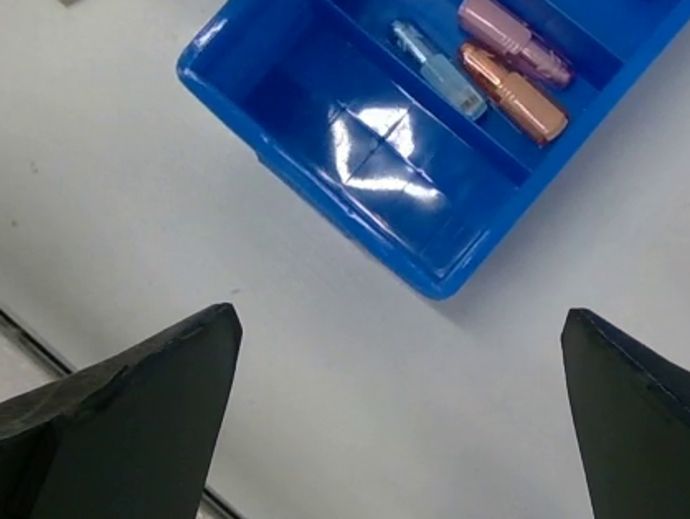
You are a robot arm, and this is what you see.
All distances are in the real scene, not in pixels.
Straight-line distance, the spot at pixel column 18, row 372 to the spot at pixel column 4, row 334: 0.028 m.
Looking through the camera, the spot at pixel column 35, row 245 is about 0.464 m away.
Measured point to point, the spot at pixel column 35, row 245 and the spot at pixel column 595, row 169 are 0.379 m apart.
